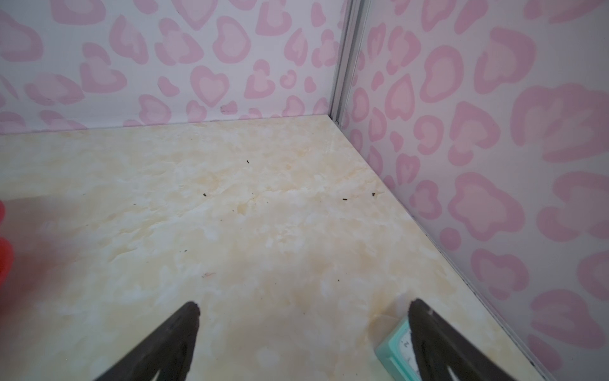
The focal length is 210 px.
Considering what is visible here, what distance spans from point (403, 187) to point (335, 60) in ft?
1.016

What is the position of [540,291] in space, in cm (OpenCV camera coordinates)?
(27.7, 11.0, 24.8)

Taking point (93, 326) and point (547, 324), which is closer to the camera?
point (93, 326)

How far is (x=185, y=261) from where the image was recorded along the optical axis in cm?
24.0

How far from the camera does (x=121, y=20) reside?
0.344 metres

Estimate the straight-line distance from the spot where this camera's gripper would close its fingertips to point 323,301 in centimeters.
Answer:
14.8

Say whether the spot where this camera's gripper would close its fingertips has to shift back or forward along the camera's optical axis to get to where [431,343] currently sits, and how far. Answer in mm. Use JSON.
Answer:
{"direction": "back", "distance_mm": 17}

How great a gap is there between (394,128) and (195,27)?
0.402 m

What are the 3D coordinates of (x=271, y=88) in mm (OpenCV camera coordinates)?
(-70, -217, 487)

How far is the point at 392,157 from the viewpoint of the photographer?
1.407 feet

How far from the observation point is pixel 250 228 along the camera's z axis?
28.0cm

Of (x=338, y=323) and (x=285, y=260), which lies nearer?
(x=338, y=323)

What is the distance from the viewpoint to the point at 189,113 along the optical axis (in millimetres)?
463

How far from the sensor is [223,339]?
7.66 inches

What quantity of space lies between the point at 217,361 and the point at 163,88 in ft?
1.469

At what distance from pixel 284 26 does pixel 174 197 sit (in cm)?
36.6

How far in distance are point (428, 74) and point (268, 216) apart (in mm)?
321

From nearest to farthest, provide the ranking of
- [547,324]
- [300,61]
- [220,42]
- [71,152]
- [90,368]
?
[90,368] < [547,324] < [71,152] < [220,42] < [300,61]

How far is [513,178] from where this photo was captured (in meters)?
0.257

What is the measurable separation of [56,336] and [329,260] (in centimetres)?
25.9

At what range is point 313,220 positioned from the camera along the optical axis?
0.984ft

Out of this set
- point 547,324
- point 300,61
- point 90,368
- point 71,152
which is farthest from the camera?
point 300,61

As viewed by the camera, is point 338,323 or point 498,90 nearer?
point 338,323

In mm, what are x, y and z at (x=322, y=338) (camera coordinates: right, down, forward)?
(19, 132, 203)

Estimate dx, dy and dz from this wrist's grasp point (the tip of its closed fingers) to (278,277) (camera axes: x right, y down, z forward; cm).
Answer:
(-2.7, 4.1, 14.5)

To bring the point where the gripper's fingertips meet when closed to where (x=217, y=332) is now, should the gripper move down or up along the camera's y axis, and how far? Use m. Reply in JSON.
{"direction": "down", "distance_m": 0.073}
